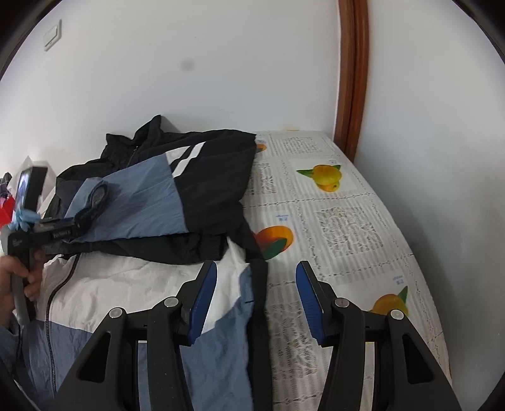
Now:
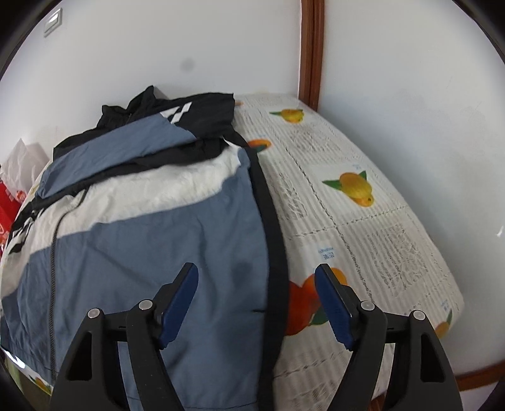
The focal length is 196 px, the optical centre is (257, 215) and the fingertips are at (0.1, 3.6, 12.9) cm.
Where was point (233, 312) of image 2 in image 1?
out of view
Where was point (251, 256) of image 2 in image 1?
out of view
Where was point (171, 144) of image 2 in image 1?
[159, 232]
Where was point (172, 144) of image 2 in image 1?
[160, 233]
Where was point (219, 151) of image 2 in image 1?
[219, 254]
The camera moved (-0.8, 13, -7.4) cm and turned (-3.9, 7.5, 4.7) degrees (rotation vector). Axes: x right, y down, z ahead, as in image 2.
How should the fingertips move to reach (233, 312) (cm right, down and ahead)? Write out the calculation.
In image 1: out of view, so can't triangulate
Depth: about 13.8 cm
Right of the camera: about -1.8 cm
Down from the camera: about 7.6 cm
Offset = (right, down, depth) - fingertips = (-1.8, 7.6, 13.8) - (0.1, 3.6, 12.9) = (-1.9, 4.0, 0.9) cm
Between the fingers? no
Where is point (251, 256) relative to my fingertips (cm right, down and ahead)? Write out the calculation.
In image 1: out of view, so can't triangulate
Depth: about 17.2 cm
Right of the camera = (x - centre x) * depth / focal length = (251 - 257) * 17.2 / 196 = -0.5 cm
Down from the camera = (y - centre y) * depth / focal length = (256 - 215) * 17.2 / 196 = 3.6 cm
Offset = (right, down, depth) - fingertips = (-0.5, 3.6, 17.2) - (0.1, 3.6, 12.9) = (-0.6, 0.0, 4.3) cm
Between the fingers? no
